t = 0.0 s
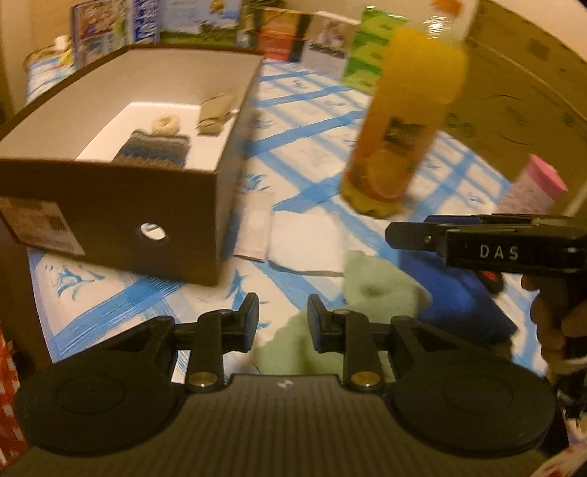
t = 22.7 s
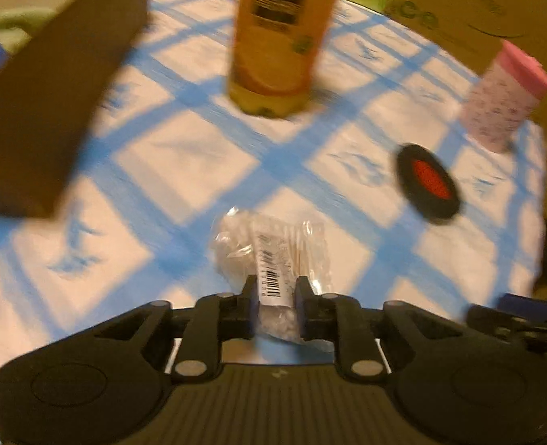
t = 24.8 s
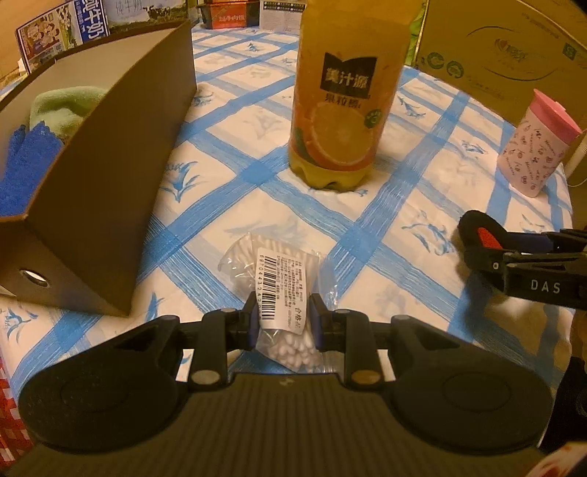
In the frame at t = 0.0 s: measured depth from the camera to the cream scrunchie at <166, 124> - 14.4 inches
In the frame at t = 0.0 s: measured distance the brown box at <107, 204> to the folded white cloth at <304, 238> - 7.5 inches
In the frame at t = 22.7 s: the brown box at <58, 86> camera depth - 6.3 inches
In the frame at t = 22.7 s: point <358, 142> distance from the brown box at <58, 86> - 10.5 inches
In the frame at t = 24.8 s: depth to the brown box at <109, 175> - 5.8 inches
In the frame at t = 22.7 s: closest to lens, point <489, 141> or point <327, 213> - point <327, 213>
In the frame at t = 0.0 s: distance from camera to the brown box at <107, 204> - 6.0 inches
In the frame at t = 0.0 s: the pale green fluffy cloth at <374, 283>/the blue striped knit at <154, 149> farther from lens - the blue striped knit
